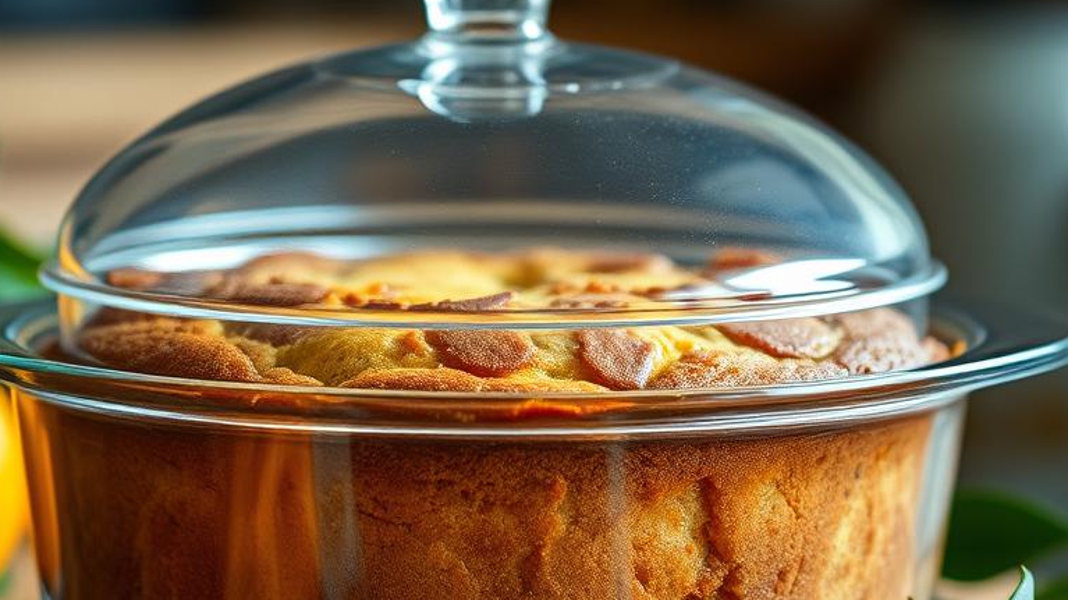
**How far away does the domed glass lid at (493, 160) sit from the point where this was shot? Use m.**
0.735 m

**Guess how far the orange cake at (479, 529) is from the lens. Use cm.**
67.0 cm

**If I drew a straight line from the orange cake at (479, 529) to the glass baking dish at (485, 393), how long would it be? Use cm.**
3.5 cm

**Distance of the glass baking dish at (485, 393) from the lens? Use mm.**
651 mm

